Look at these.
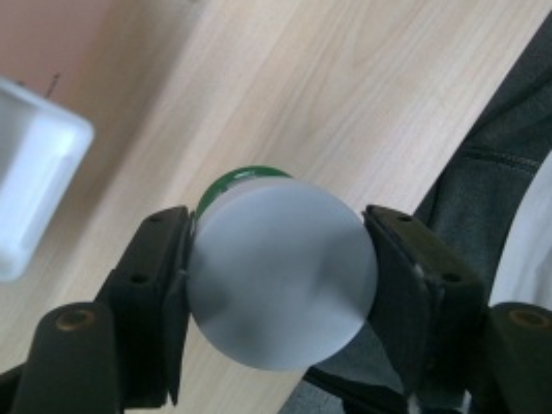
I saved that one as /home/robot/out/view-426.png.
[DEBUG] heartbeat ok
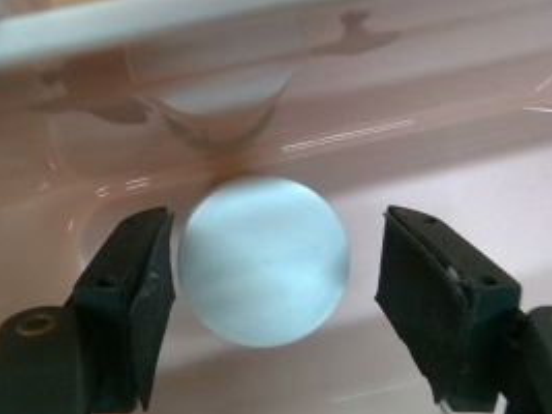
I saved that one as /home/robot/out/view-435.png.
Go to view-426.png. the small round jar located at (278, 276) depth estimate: 3.6in
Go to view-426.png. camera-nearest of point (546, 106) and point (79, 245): point (79, 245)
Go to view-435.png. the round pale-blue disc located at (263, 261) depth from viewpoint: 4.4in
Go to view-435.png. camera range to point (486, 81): 6.6in
